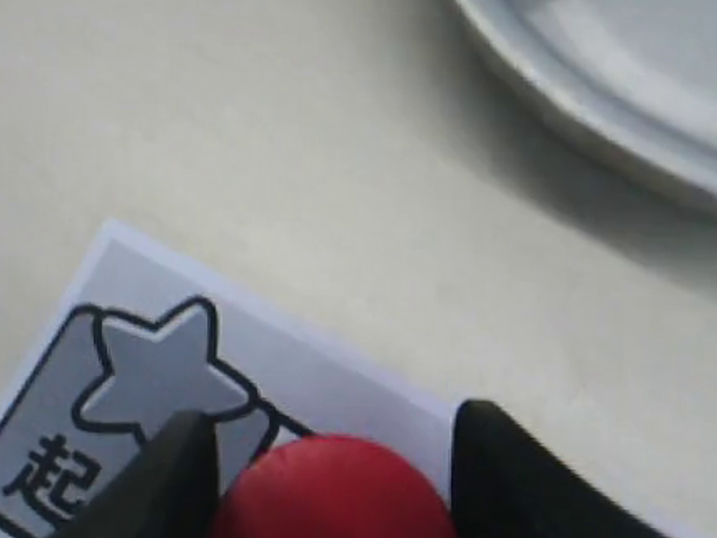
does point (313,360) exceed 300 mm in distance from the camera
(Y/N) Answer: N.
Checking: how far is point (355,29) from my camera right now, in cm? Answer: Close to 19.0 cm.
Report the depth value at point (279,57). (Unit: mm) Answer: I'd say 190 mm.
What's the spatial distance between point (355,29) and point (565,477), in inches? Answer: About 5.0 in apart.
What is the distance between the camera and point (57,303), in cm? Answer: Looks like 17.7 cm.
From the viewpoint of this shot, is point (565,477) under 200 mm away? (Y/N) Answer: Y.
